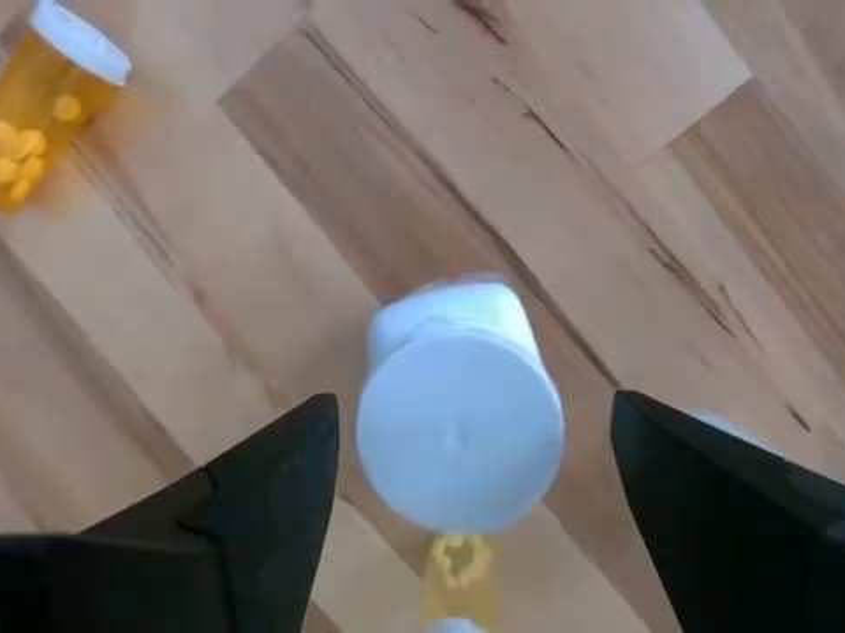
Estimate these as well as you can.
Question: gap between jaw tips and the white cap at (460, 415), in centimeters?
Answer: 0.6 cm.

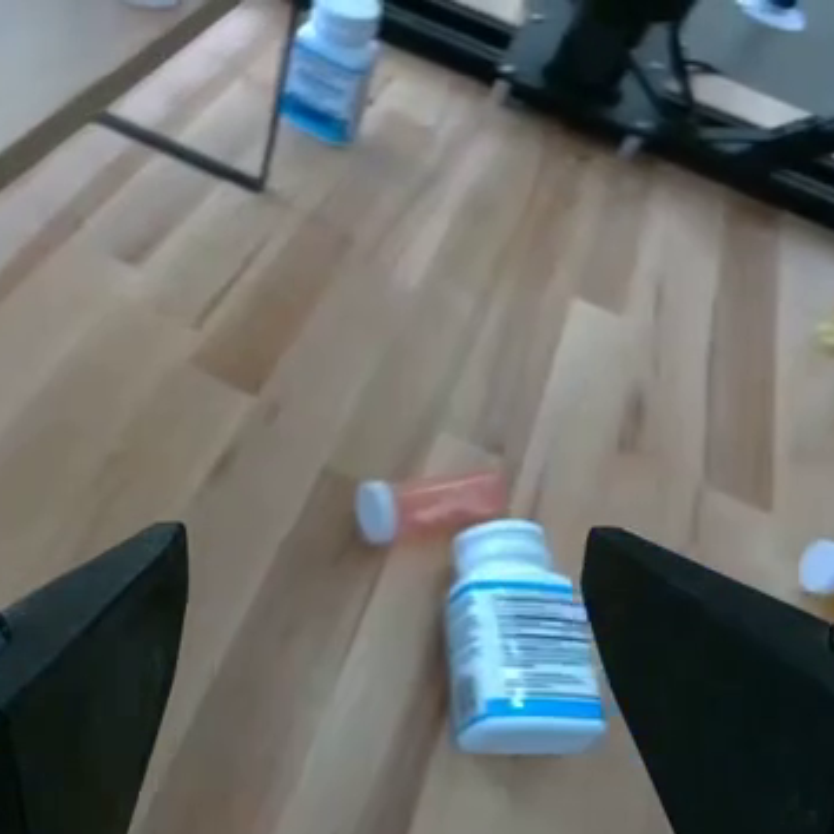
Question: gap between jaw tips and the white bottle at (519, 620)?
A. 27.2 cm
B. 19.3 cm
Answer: B

